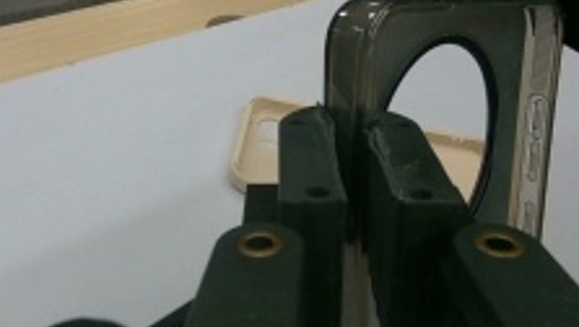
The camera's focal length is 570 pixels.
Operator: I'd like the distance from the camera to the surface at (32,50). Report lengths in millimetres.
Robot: About 427 mm
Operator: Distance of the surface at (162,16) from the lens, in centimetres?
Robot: About 48.7 cm
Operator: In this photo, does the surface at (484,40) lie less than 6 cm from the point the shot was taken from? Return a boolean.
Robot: False
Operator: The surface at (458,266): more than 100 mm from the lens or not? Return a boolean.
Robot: False
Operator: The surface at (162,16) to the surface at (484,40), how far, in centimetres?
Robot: About 41.3 cm
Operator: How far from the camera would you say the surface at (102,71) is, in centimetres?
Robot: About 38.9 cm
